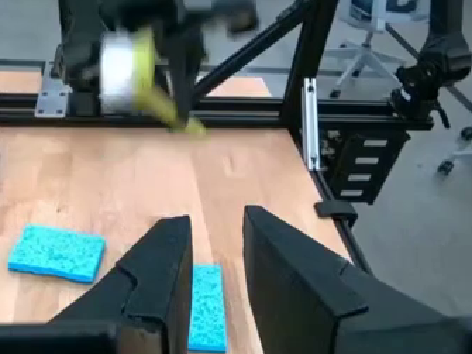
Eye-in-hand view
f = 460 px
**Question:** How far away from the viewer does the blue sponge seen at (55, 251) sit? Measure in centimetres.
**Answer:** 54.6

**Question:** How long is the blue sponge seen at (55, 251), measured along its longest visible side? Measure in centimetres.
**Answer:** 10.3

